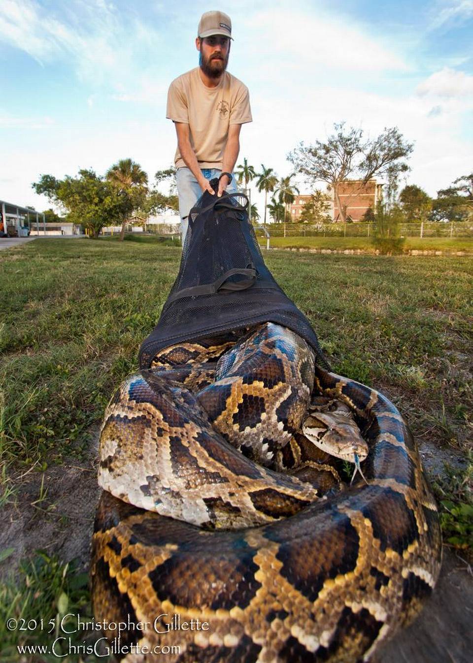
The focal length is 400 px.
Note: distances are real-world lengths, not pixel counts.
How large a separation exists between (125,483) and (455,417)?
2.92 m

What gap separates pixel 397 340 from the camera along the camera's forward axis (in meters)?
5.40

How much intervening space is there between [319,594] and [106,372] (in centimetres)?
346

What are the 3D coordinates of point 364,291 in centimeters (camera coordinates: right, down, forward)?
(289, -91, 895)

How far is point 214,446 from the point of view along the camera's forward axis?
2.29 metres

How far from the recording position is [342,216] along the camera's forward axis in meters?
53.5

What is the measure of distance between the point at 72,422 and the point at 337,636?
2.74 m

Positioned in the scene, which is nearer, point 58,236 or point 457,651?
point 457,651

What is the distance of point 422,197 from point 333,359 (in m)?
59.6

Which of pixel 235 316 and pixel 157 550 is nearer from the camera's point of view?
pixel 157 550

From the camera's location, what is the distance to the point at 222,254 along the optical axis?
13.4 feet

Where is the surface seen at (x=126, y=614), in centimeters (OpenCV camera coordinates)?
(-46, 120, 168)

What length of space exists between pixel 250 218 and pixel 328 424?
2.90m

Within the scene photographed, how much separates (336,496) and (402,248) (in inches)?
1031

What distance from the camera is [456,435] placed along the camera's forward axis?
326 cm

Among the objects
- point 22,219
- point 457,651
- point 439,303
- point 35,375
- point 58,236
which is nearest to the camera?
point 457,651

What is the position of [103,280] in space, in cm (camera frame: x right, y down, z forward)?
(-352, -134, 1045)

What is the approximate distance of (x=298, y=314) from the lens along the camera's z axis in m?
3.56

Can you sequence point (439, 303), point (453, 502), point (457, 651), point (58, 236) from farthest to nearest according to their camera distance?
point (58, 236), point (439, 303), point (453, 502), point (457, 651)

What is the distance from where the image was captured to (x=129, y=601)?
1.69 metres

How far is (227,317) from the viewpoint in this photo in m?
3.38

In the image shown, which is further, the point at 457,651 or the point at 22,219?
the point at 22,219

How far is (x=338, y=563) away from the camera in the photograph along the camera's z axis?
1.70 m
